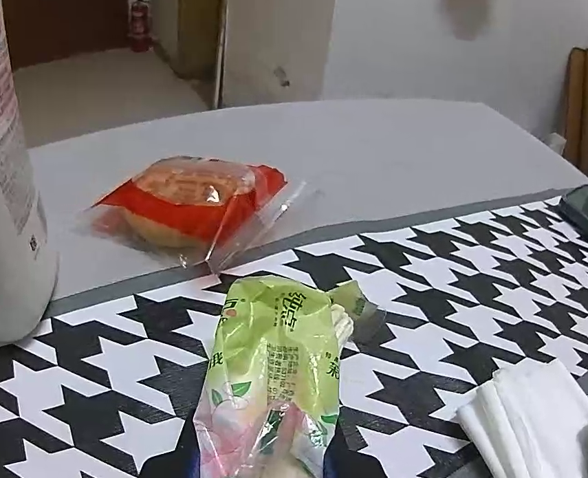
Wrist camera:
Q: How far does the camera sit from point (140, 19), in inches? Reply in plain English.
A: The depth of point (140, 19) is 114.6 inches.
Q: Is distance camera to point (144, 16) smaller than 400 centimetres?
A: yes
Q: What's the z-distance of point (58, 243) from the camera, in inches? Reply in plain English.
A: From where the picture was taken, point (58, 243) is about 7.1 inches away.
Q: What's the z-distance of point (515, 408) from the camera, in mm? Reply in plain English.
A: Point (515, 408) is at a depth of 128 millimetres.
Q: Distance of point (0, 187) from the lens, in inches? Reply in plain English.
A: Point (0, 187) appears at a camera distance of 4.2 inches.
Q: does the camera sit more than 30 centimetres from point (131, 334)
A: no
